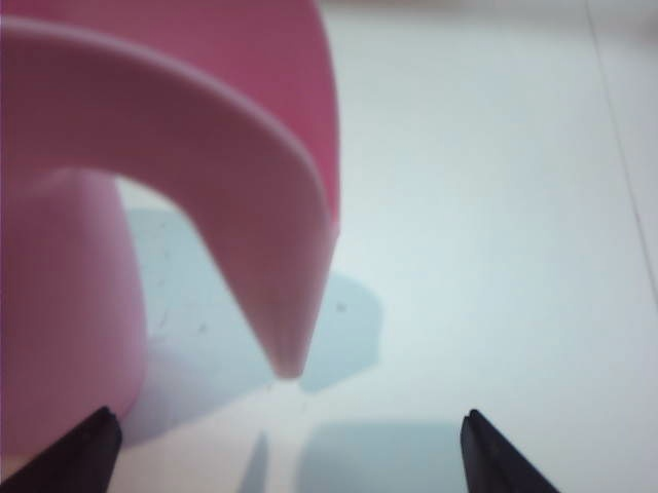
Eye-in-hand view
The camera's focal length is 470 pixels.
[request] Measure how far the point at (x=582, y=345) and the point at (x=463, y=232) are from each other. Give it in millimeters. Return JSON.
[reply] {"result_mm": 91}
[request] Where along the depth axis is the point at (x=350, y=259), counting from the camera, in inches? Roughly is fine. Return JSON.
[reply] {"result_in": 11}
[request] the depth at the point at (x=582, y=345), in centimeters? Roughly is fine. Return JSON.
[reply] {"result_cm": 25}
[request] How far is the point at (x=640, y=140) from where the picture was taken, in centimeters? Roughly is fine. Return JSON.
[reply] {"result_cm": 34}
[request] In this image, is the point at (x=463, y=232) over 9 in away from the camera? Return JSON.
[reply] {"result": true}
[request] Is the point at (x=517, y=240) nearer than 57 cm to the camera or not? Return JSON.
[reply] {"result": true}
